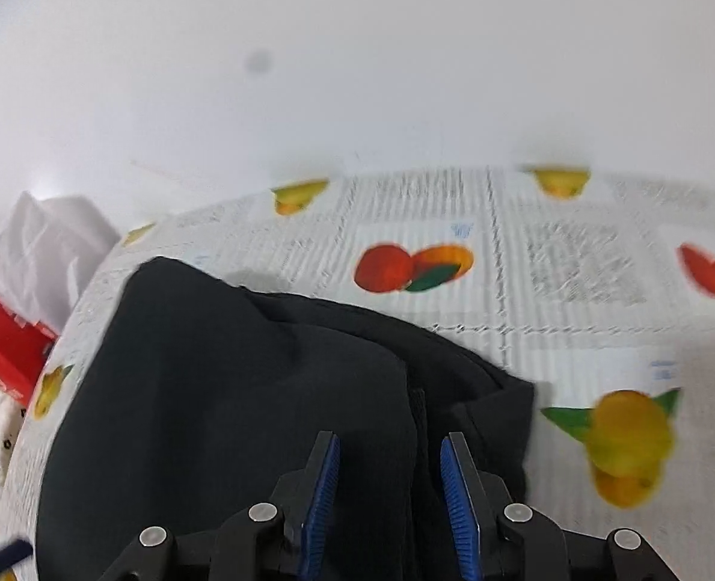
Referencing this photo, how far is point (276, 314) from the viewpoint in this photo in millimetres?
213

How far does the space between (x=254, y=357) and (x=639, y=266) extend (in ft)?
0.821

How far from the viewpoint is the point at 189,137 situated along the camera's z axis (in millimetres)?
352

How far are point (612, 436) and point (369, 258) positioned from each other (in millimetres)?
198

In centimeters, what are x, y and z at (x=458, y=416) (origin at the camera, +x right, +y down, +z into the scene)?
(4.3, 5.4, 14.9)

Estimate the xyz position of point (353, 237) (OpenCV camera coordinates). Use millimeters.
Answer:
(-3, -42, 295)

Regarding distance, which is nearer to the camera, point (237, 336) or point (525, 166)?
point (237, 336)

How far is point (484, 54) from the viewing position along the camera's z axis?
24.5 centimetres

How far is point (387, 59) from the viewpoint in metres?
0.268

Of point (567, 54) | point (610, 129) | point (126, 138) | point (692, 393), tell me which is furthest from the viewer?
point (126, 138)

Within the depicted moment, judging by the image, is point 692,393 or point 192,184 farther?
point 192,184

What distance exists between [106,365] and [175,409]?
0.209 ft

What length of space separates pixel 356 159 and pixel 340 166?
1.9cm

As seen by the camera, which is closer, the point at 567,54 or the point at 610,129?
the point at 567,54

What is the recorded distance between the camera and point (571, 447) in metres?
0.144

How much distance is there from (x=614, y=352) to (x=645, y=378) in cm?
2.4

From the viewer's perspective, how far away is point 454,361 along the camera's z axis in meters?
0.177

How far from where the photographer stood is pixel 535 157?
299 mm

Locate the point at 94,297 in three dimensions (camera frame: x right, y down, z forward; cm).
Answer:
(-32.1, -0.6, 37.3)

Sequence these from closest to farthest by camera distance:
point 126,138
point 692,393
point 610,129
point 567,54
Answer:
1. point 692,393
2. point 567,54
3. point 610,129
4. point 126,138

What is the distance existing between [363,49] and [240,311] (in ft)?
0.763

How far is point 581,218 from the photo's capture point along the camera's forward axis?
0.808 feet

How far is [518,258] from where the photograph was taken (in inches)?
9.23
